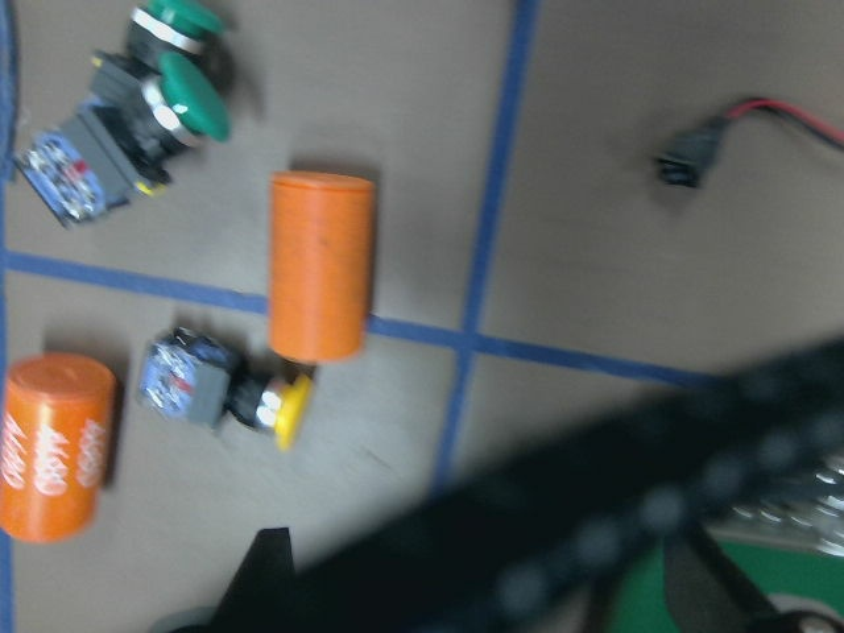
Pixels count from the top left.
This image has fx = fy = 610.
### how far r the fingers from the green button at [189, 92]
In cm, please.
around 20.2 centimetres

